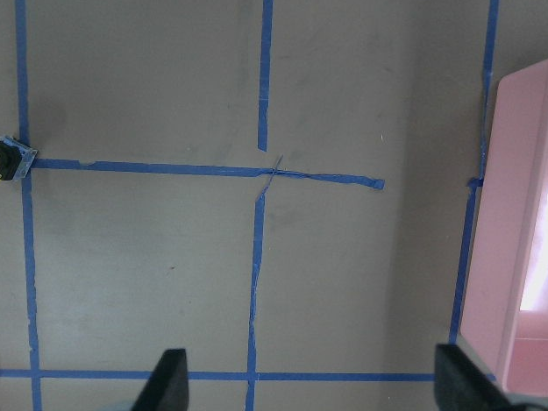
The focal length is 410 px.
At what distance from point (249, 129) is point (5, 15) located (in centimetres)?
25.9

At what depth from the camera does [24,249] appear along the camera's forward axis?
1.420 ft

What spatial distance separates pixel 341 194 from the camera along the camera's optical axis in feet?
1.451

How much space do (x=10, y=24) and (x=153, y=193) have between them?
21.1 centimetres

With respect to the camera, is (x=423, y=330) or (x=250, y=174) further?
(x=423, y=330)

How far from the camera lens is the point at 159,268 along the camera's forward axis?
1.457 feet

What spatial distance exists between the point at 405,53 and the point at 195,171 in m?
0.250

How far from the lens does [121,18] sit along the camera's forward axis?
401mm

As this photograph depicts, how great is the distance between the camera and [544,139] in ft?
1.140

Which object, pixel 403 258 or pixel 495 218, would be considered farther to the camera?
pixel 403 258

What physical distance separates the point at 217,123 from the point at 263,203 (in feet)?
0.318

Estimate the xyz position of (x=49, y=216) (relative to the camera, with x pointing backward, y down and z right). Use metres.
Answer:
(-0.429, 0.012, -0.236)

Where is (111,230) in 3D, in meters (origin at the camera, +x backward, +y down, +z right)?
(-0.435, 0.026, -0.173)

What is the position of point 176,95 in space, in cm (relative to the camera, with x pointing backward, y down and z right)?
(-41.6, -11.2, -9.9)

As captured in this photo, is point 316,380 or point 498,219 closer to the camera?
point 498,219

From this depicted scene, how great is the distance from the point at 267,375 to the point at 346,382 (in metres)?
0.094

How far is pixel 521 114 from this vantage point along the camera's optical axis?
38.6cm

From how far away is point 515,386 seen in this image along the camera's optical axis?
15.43 inches

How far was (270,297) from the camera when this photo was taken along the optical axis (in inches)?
17.98

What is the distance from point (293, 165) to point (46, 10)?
0.936 feet

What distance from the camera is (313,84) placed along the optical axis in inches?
16.60
